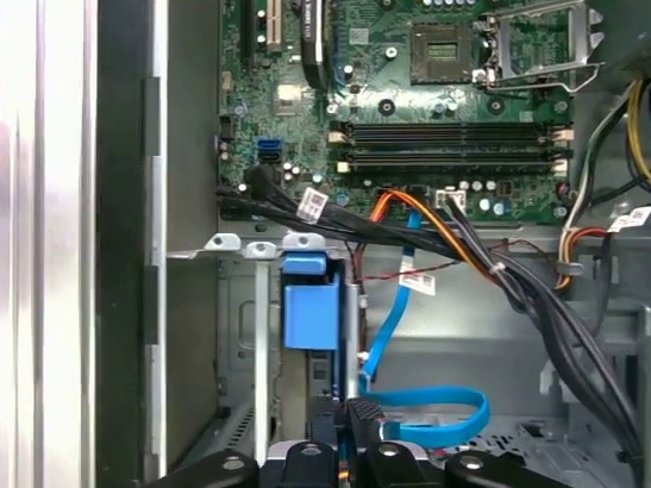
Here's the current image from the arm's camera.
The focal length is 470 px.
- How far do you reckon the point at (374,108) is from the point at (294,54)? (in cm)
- 7cm
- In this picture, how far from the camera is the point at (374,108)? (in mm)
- 332mm
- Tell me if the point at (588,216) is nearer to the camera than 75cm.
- Yes
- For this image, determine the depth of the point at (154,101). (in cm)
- 19cm
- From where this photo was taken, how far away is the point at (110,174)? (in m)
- 0.18m
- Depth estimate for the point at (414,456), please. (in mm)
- 116mm
